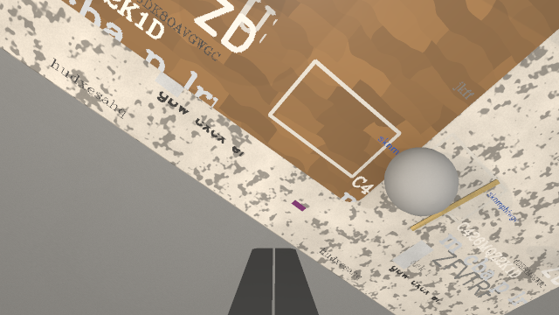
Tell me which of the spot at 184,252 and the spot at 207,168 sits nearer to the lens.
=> The spot at 207,168.
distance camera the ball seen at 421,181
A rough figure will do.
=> 185 mm.
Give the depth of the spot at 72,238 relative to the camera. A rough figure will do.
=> 1446 mm.
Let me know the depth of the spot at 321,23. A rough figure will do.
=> 180 mm.
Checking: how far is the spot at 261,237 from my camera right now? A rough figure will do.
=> 1432 mm.
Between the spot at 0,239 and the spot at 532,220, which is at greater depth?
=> The spot at 0,239.
